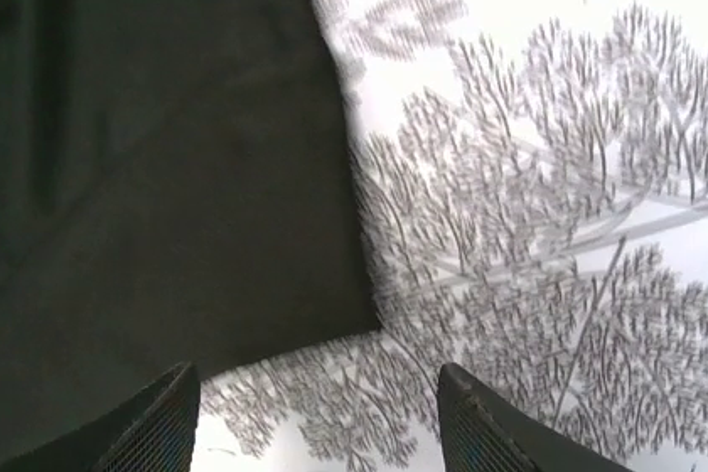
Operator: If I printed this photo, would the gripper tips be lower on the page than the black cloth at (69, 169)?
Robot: Yes.
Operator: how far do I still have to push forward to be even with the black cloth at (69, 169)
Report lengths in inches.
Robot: 3 in.
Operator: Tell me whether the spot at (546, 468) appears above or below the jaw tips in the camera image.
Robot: In the camera image, the spot at (546, 468) is below the jaw tips.
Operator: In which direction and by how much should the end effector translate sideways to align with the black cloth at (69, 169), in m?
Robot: For the black cloth at (69, 169): 0.07 m left.
